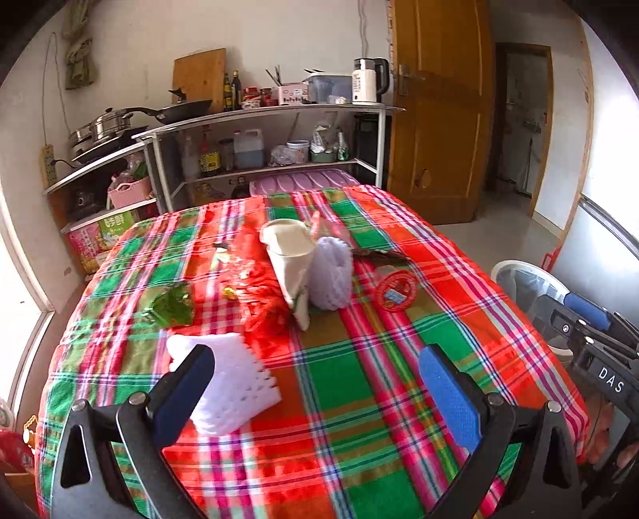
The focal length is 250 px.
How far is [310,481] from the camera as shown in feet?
0.382

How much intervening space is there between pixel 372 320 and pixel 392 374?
6.2cm

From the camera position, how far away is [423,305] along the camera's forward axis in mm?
240

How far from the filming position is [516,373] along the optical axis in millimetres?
161

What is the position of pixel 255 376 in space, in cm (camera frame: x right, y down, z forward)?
(-3.9, 6.6, 14.7)

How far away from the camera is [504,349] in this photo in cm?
18.4

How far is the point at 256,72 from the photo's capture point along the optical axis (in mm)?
983

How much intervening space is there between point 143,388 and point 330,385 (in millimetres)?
167

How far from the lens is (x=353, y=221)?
1.295ft

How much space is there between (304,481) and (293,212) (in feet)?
1.284

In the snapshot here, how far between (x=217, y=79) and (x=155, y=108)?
0.405 m

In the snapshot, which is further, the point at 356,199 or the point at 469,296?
the point at 356,199

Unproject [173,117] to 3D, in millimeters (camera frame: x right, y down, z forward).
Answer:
(-604, -668, 755)

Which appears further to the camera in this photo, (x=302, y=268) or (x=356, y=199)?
(x=356, y=199)

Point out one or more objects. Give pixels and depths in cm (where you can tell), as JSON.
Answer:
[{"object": "dark brown scrap", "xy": [380, 256], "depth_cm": 30.2}, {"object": "green wrapper", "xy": [174, 306], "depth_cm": 21.3}, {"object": "table", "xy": [360, 399], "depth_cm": 16.7}, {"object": "crumpled red wrapper", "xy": [264, 296], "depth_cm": 20.3}, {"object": "lavender foam net", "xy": [330, 276]}, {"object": "round red packet", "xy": [395, 290], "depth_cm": 22.5}]

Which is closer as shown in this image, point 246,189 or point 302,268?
point 302,268

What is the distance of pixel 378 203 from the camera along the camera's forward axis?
0.455 metres

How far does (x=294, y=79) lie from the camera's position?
0.967m
